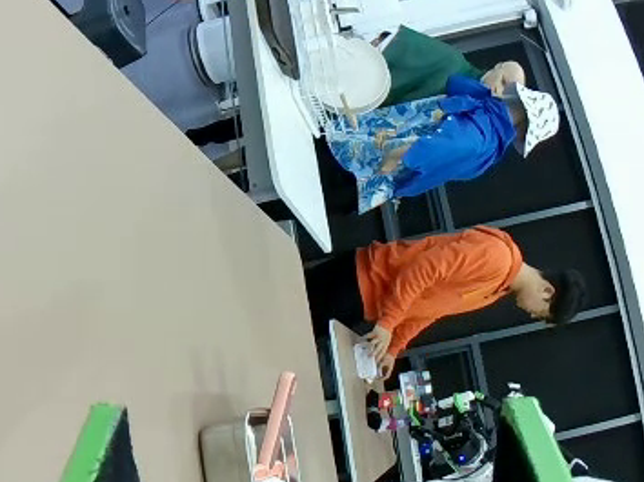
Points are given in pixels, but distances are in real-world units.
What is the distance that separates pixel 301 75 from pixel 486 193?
2.33 metres

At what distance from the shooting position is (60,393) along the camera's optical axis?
17.00 inches

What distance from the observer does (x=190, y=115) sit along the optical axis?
303.1 cm

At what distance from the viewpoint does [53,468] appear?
400 mm

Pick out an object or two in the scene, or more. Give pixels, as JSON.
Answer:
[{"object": "pan", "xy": [257, 468]}]

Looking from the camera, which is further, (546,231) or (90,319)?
(546,231)

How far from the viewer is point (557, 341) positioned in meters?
3.74

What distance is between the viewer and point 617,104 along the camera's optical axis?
3.66 meters

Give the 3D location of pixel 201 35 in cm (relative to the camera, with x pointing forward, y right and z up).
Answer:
(313.3, -59.7, 101.8)

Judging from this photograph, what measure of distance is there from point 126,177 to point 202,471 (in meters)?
0.30

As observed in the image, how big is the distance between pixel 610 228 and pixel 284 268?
3.05 meters

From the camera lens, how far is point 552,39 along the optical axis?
3.88 meters

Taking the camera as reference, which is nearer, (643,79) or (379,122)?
(379,122)

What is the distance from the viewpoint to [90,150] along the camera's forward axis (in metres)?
0.55

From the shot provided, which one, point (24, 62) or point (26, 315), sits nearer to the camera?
point (26, 315)

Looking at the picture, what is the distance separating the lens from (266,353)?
3.176ft

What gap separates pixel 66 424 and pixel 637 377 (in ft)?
12.45

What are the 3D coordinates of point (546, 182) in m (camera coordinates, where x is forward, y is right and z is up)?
(3.875, 1.373, 0.352)
